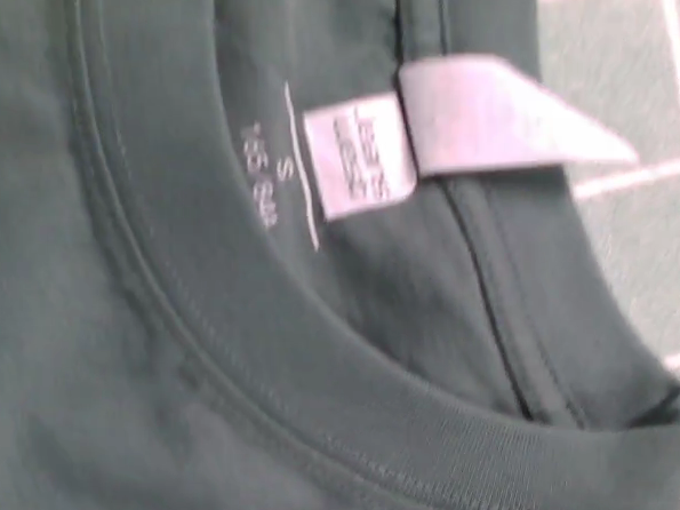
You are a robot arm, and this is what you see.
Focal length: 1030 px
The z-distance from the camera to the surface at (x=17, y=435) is 18.3 cm.
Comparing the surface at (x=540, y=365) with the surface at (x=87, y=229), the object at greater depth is the surface at (x=540, y=365).
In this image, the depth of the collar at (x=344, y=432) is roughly 20.2 cm.
